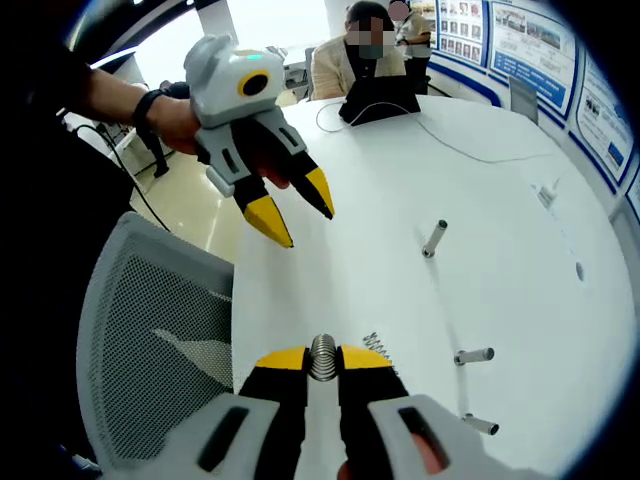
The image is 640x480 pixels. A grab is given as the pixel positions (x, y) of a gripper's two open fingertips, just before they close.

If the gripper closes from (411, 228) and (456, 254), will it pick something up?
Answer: Yes

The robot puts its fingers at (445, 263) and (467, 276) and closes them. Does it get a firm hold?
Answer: No

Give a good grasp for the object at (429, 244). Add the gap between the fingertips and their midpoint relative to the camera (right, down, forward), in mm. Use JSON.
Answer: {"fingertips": [[423, 233], [445, 246]], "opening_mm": 30, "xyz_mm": [122, -8, 210]}

